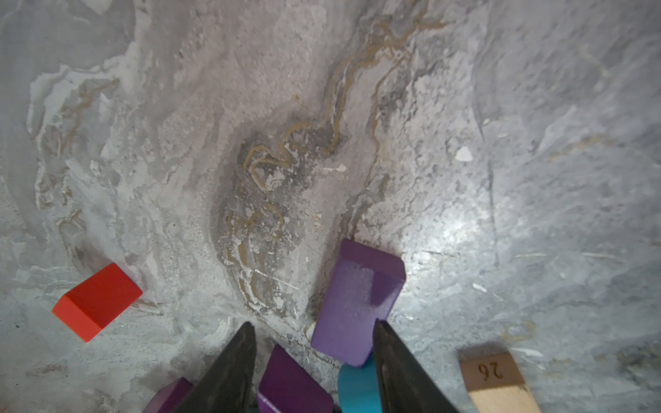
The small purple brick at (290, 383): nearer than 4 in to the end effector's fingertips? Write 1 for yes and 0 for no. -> 1
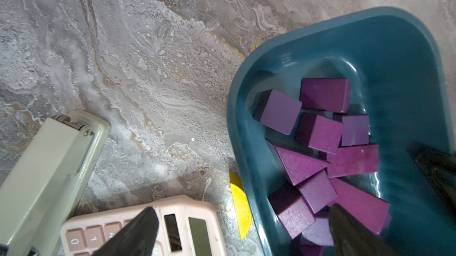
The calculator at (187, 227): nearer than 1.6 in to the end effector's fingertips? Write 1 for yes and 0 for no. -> 0
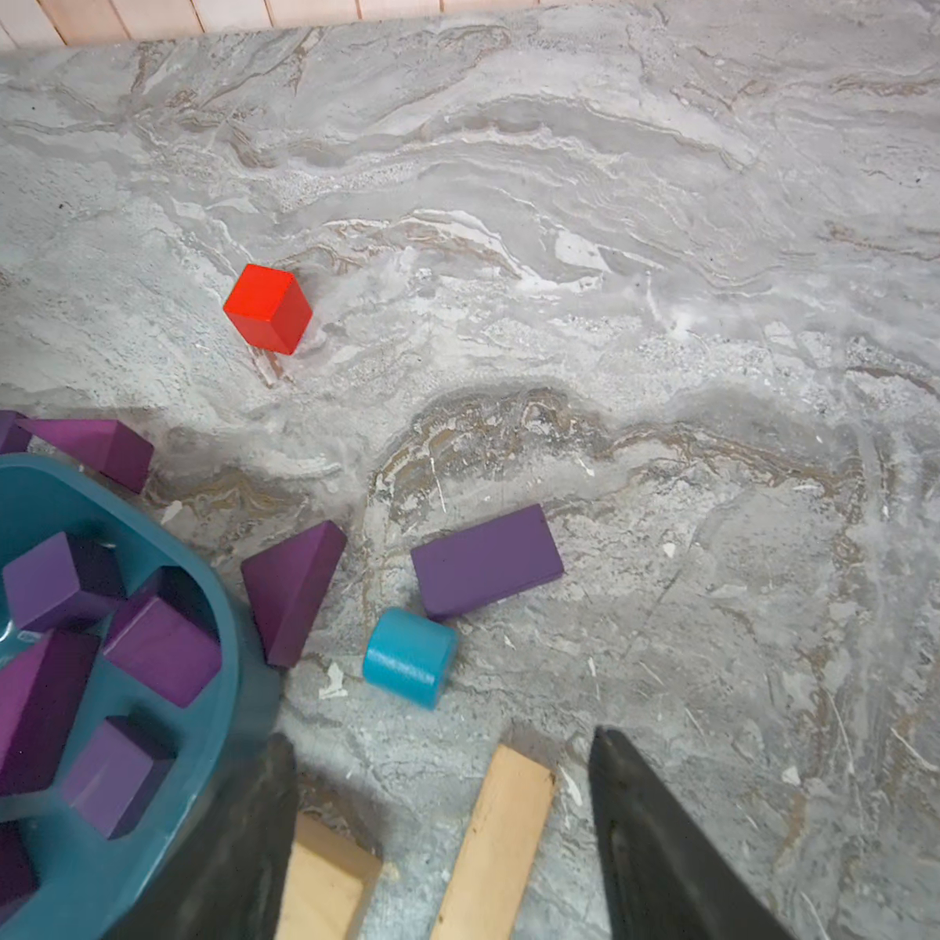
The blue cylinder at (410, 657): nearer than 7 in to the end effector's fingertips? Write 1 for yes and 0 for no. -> 1
